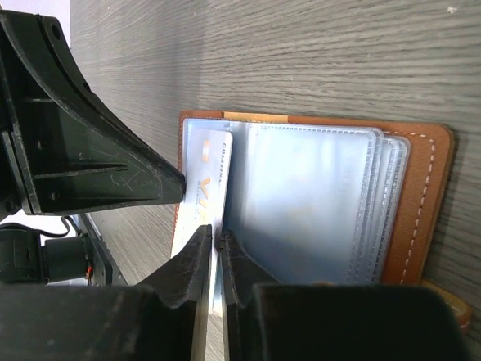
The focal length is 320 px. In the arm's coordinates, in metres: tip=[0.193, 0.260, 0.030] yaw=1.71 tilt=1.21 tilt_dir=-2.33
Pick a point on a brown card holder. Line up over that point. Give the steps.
Brown card holder: at (430, 139)
Spot straight below the gripper: (245, 231)
Offset right in the image: about 0.085 m
Offset up in the image: about 0.037 m
Image right, in the arm's axes = (cos(yaw), sin(yaw)) = (cos(1.71), sin(1.71)) = (-0.139, 0.990)
Image up, in the arm's axes = (-sin(yaw), cos(yaw)) = (-0.990, -0.139)
Move = offset right * image right + offset up * image up = 0.085 * (-0.139, 0.990) + 0.037 * (-0.990, -0.139) = (-0.048, 0.079) m
Target = tip + move = (0.193, 0.260) + (-0.048, 0.079) = (0.145, 0.339) m
Distance to move = sqrt((-0.048)^2 + 0.079^2) = 0.092 m
Already lined up (within 0.02 m)? 0.092 >= 0.02, so no
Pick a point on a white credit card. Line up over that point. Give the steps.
White credit card: at (207, 147)
Spot straight below the gripper: (245, 231)
Offset right in the image: about -0.017 m
Offset up in the image: about 0.043 m
Image right, in the arm's axes = (cos(yaw), sin(yaw)) = (cos(1.71), sin(1.71)) = (-0.139, 0.990)
Image up, in the arm's axes = (-sin(yaw), cos(yaw)) = (-0.990, -0.139)
Move = offset right * image right + offset up * image up = -0.017 * (-0.139, 0.990) + 0.043 * (-0.990, -0.139) = (-0.040, -0.023) m
Target = tip + move = (0.193, 0.260) + (-0.040, -0.023) = (0.153, 0.237) m
Distance to move = sqrt((-0.040)^2 + (-0.023)^2) = 0.046 m
Already lined up (within 0.02 m)? 0.046 >= 0.02, so no
